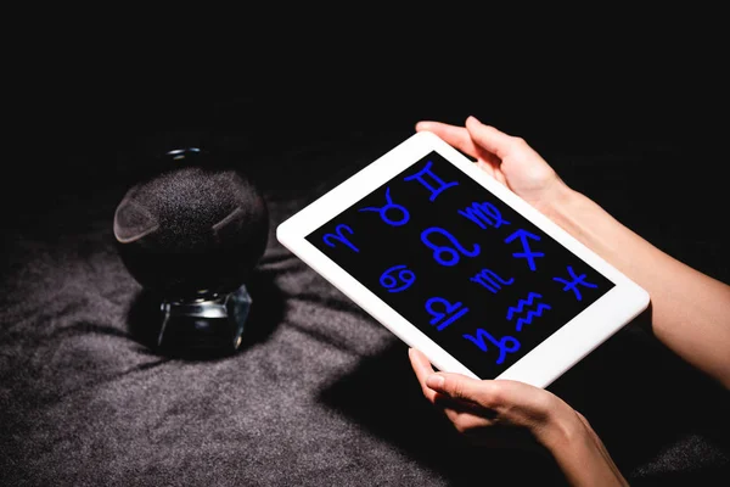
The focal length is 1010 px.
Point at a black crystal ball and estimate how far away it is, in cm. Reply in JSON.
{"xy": [192, 227], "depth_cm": 75.5}
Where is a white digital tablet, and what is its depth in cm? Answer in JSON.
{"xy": [462, 267], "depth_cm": 75.5}
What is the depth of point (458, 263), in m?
0.756
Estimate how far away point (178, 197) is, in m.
0.751
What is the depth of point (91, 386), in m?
0.840
